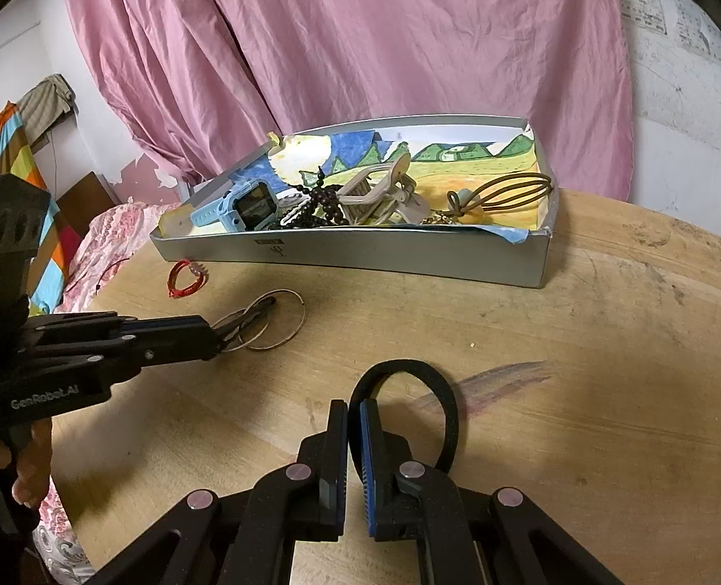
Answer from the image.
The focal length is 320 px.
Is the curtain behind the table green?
No, the curtain behind the table is pink.

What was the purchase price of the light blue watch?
The price of the watch cannot be determined from the photo.

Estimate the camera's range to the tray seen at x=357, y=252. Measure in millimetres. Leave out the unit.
182

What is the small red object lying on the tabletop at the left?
It appears to be a red bracelet or a similar looped band.

